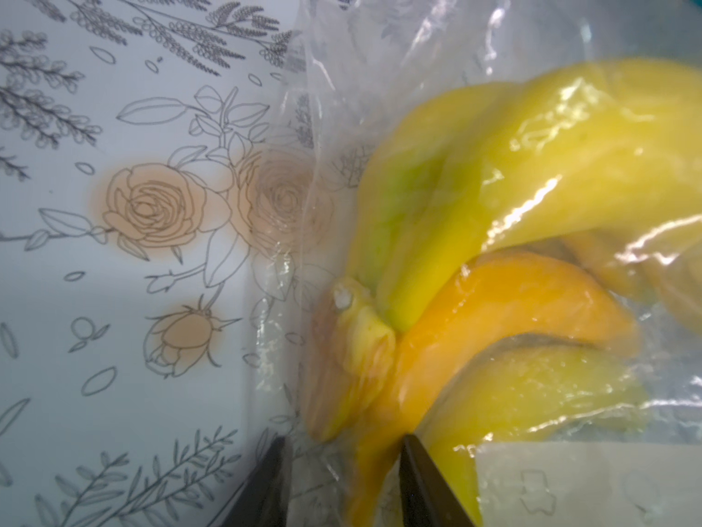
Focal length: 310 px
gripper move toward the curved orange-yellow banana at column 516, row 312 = Right: 5.0 cm, up: 3.9 cm, forward: 1.2 cm.
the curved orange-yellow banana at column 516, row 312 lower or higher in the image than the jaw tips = Higher.
